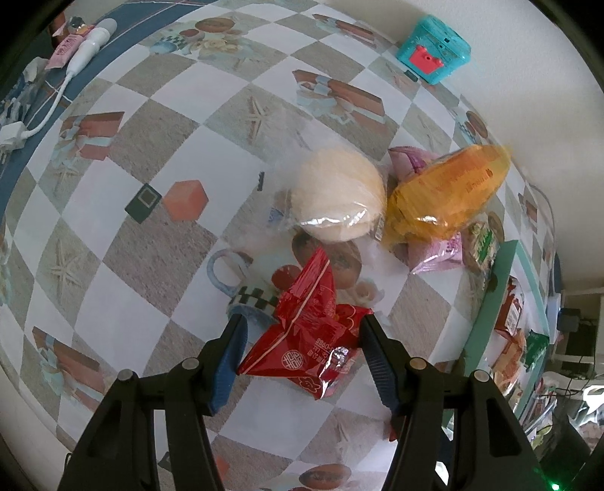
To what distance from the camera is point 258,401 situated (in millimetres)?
132

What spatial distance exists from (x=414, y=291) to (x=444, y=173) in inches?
3.89

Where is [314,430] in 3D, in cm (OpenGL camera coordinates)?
(1.0, -12.7, -13.9)

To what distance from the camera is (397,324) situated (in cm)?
16.2

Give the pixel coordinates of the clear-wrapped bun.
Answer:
(338, 196)

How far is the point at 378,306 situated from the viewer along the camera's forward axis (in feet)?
0.52

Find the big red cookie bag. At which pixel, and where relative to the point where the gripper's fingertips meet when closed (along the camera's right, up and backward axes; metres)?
(302, 332), offset (0.001, 0.002, 0.030)

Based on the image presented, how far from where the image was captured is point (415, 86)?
0.663 feet

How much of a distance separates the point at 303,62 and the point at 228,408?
0.30 meters

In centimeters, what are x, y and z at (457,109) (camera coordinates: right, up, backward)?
(22.3, 21.4, -22.2)

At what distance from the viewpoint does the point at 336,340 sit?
0.10m

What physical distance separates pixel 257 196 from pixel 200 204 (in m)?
0.04

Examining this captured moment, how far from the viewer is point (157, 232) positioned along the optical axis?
0.412 feet

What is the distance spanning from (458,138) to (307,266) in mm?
264

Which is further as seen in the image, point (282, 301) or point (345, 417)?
point (345, 417)

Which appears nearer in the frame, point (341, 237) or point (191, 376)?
point (191, 376)

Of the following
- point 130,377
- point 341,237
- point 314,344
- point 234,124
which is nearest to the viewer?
point 130,377

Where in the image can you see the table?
(158, 241)

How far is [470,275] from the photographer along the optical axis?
0.622 ft

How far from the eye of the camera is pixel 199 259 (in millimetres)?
131
